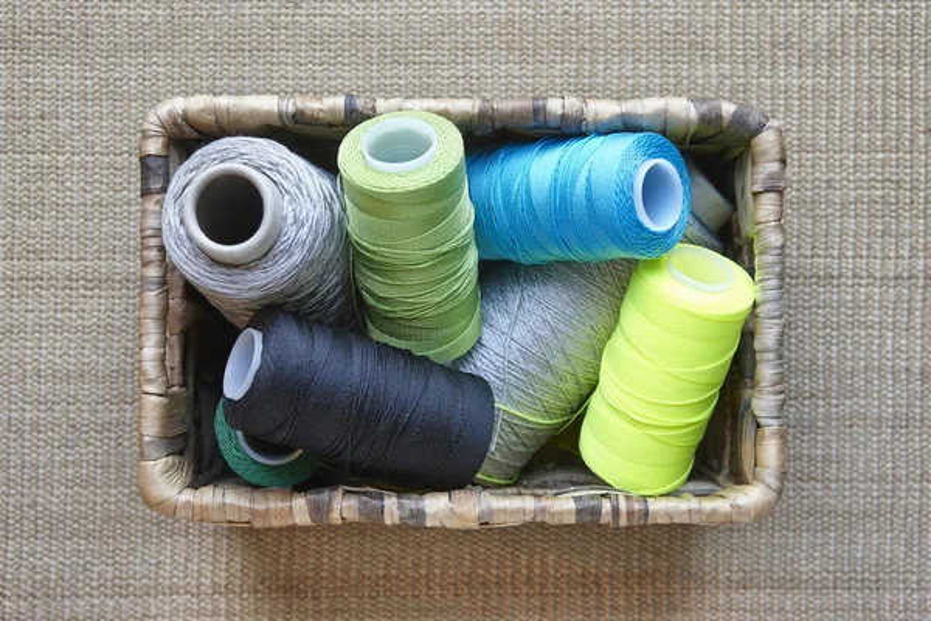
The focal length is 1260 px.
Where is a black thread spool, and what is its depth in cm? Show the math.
Position in the image: (357, 402)
Endpoints: (230, 362), (487, 446)
Size in pixels = √((487 - 230)² + (446 - 362)²) = 270 px
Real size ≈ 11.5 cm
Depth = focal length × real size / size in pixels = 1260 × 11.5 / 270 = 53.7 cm
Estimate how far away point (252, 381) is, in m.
0.51
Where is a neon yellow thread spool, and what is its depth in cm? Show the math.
Position in the image: (666, 368)
Endpoints: (619, 486), (709, 250)
Size in pixels = √((709 - 619)² + (486 - 250)²) = 253 px
Real size ≈ 11.3 cm
Depth = focal length × real size / size in pixels = 1260 × 11.3 / 253 = 56.3 cm
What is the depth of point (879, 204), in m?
0.67
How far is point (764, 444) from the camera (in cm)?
56.3
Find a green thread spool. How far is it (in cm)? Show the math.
Position in the image: (413, 233)
Endpoints: (391, 115), (435, 360)
Size in pixels = √((435 - 391)² + (360 - 115)²) = 249 px
Real size ≈ 10.4 cm
Depth = focal length × real size / size in pixels = 1260 × 10.4 / 249 = 52.6 cm
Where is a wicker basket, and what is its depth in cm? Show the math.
Position in the image: (543, 491)
Endpoints: (143, 328), (781, 314)
Size in pixels = √((781 - 143)² + (328 - 314)²) = 638 px
Real size ≈ 28.1 cm
Depth = focal length × real size / size in pixels = 1260 × 28.1 / 638 = 55.5 cm
